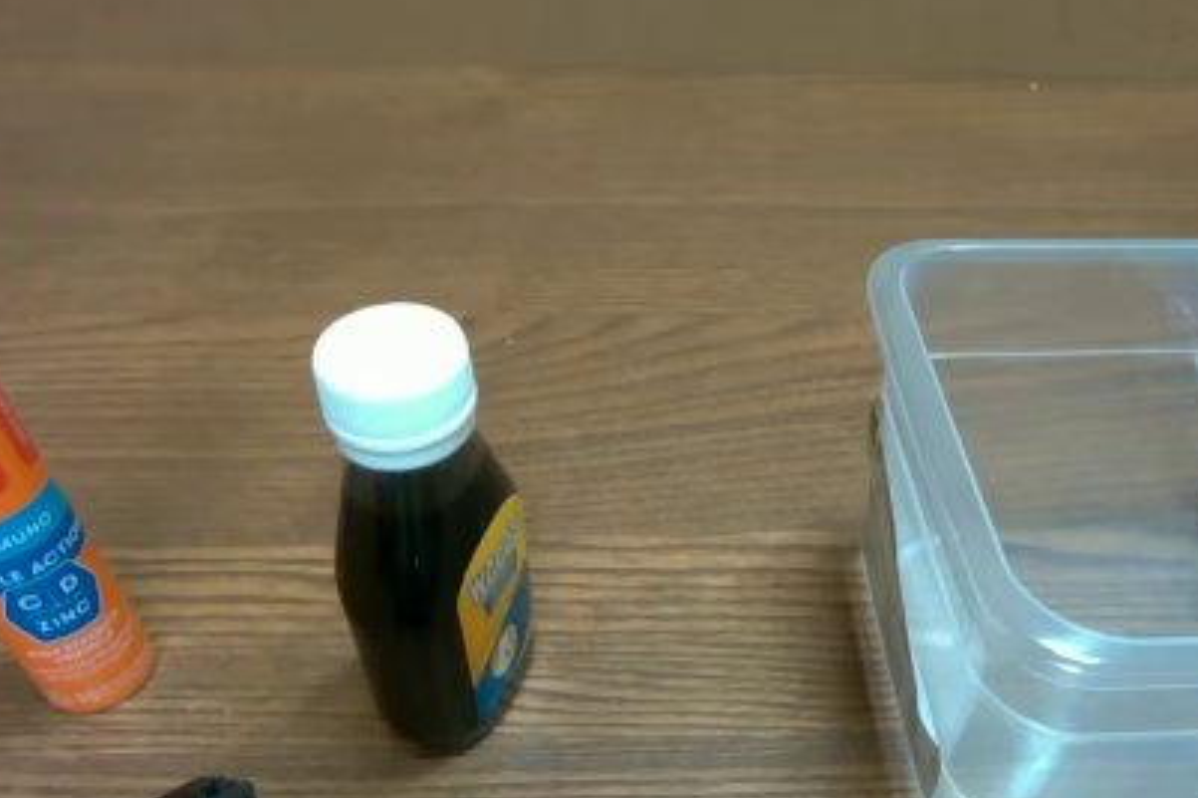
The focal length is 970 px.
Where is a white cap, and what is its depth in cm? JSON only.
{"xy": [395, 381], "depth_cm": 18.0}
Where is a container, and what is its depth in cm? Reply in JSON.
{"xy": [1112, 694], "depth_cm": 17.8}
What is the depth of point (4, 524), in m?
0.207
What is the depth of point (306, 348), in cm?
36.5
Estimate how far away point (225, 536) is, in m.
0.297
